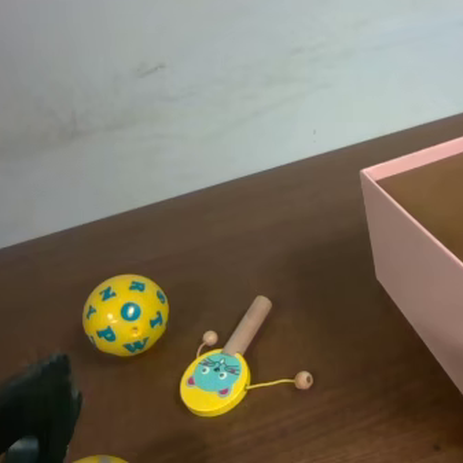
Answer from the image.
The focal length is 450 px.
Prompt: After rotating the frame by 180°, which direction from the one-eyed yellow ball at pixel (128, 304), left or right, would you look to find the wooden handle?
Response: Left.

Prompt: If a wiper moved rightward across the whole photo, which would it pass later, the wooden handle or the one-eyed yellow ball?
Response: The wooden handle.

